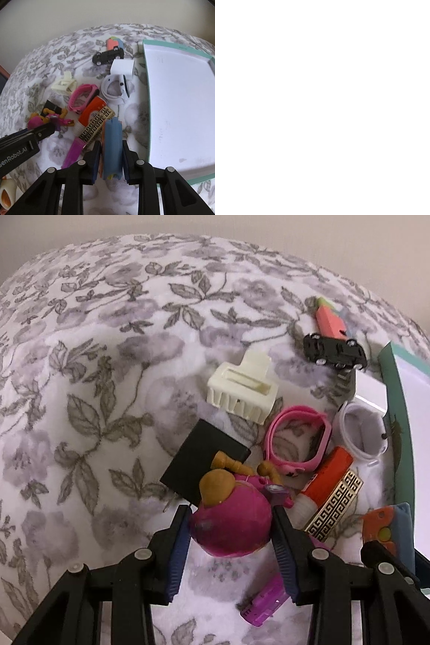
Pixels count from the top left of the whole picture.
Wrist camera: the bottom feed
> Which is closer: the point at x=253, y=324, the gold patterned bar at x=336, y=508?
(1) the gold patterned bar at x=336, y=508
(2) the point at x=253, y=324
(1)
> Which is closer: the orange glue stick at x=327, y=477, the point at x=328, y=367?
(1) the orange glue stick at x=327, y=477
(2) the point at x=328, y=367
(1)
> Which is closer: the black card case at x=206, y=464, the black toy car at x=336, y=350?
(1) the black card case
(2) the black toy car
(1)
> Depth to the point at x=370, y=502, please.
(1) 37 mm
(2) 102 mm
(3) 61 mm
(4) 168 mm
(4)
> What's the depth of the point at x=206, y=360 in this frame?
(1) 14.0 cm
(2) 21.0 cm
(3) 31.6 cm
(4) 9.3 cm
(2)
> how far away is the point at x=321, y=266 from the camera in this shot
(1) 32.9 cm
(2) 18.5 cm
(1)
